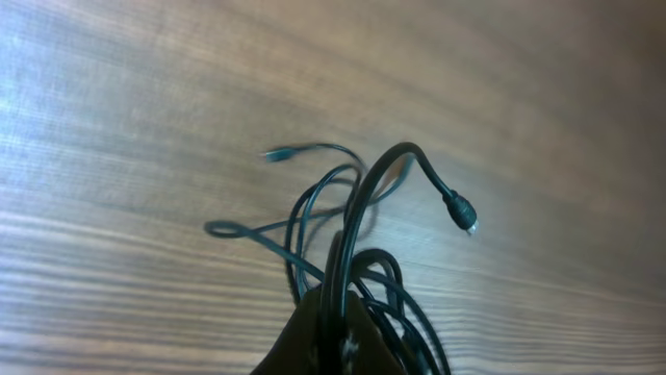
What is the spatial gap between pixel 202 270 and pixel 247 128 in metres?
0.121

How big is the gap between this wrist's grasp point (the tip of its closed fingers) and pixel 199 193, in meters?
0.205

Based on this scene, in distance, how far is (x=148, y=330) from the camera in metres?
0.256

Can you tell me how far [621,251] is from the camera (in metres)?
0.520

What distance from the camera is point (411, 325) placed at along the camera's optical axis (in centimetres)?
35.2

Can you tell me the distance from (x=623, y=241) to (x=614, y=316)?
4.61 inches

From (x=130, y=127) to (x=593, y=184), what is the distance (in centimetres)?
57.9

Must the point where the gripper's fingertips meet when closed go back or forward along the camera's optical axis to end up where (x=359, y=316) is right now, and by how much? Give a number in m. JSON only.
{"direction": "back", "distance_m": 0.019}

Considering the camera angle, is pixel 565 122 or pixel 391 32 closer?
pixel 391 32

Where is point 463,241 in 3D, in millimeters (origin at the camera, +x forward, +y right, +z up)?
(384, 148, -60)

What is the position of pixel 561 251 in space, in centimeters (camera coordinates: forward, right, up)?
(45.9, 31.2, -8.6)

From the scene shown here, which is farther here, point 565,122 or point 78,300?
point 565,122

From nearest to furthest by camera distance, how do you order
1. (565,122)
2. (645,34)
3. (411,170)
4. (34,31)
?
(34,31)
(411,170)
(565,122)
(645,34)

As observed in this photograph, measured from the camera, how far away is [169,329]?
0.262 metres

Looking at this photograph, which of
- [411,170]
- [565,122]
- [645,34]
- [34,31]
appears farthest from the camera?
[645,34]

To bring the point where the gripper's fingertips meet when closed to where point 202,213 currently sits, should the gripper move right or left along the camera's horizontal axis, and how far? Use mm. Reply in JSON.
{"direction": "left", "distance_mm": 104}

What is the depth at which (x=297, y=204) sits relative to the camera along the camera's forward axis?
0.991 feet

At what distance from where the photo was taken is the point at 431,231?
0.365 m

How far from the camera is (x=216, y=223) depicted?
0.274 m

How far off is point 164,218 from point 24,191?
87 millimetres

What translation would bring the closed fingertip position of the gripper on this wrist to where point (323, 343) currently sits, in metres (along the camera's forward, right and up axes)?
(-0.021, -0.001, 0.000)

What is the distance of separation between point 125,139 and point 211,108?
0.217 feet

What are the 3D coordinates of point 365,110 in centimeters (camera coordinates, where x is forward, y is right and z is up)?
(32.7, 3.1, 7.5)

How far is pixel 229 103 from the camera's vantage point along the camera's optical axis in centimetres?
27.6

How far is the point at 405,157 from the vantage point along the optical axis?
0.349 meters

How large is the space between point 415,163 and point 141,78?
258 mm

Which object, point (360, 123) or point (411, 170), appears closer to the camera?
point (360, 123)
